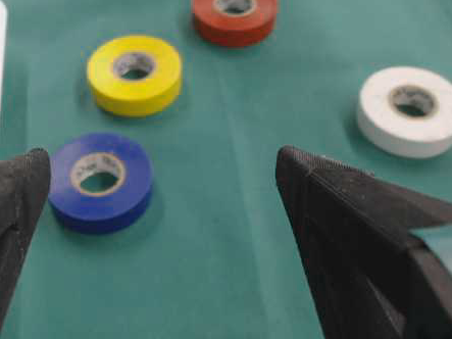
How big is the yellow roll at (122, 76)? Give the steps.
Physical span: about 7.3 cm
Edge pixels: (88, 76), (181, 76)
Apparent span = 181 - 88 = 93 px
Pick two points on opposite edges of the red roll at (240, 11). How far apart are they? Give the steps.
Physical span: about 7.2 cm
Edge pixels: (193, 11), (277, 11)
Apparent span = 277 - 193 = 84 px
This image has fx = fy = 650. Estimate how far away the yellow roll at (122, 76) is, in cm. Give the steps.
Distance = focal length * physical span / apparent span = 650 * 7.3 / 93 = 51.0 cm
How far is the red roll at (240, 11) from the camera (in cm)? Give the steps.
Distance = focal length * physical span / apparent span = 650 * 7.2 / 84 = 55.7 cm
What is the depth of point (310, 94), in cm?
51.7
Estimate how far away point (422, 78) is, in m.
0.493
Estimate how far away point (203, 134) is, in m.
0.493
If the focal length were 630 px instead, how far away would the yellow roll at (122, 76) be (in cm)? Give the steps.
Distance = focal length * physical span / apparent span = 630 * 7.3 / 93 = 49.5 cm
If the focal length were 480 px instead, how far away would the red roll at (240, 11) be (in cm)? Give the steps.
Distance = focal length * physical span / apparent span = 480 * 7.2 / 84 = 41.1 cm
